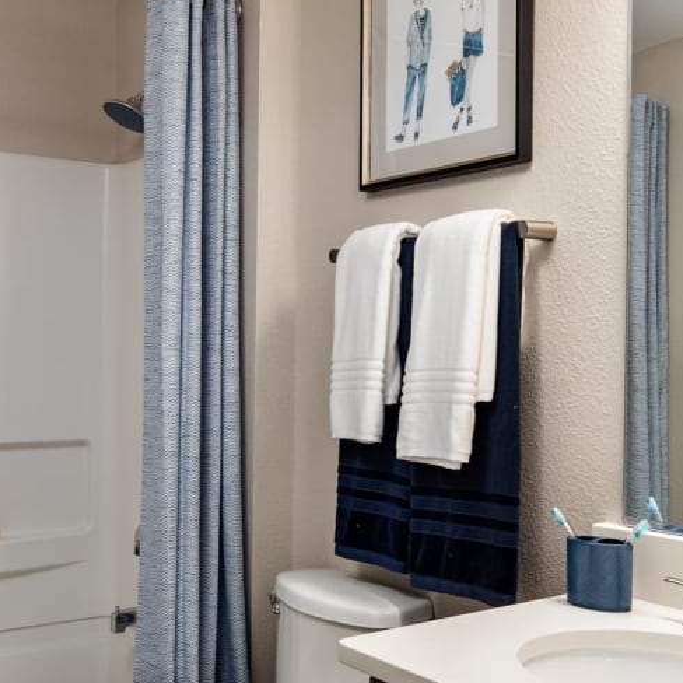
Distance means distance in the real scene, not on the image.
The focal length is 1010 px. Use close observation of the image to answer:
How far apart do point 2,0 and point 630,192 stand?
6.95ft

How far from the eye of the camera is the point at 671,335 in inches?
64.7

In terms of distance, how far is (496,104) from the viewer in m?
1.97

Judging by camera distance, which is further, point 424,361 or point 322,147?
point 322,147

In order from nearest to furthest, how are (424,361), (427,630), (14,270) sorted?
(427,630) → (424,361) → (14,270)

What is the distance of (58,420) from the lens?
3.03 metres

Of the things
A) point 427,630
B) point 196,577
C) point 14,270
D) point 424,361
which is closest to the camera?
point 427,630

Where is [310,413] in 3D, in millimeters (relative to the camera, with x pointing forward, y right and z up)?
(2490, -76, -181)

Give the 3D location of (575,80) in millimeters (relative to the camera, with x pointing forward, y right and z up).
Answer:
(1830, 418, 460)

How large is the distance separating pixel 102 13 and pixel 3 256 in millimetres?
856

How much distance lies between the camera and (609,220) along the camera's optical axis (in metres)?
1.74

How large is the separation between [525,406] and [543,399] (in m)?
0.05

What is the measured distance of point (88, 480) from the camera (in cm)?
308

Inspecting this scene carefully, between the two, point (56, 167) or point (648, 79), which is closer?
point (648, 79)

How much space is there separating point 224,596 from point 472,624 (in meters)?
1.05

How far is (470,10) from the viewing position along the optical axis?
2.04 m

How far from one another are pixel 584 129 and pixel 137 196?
5.33 ft

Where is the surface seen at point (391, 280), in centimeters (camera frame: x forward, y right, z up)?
(196, 10, 11)

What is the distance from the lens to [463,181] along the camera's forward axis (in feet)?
6.82

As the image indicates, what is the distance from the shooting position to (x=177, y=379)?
7.74ft

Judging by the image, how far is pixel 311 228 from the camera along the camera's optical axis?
2.51m

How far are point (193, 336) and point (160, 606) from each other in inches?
24.9

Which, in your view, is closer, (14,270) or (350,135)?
(350,135)
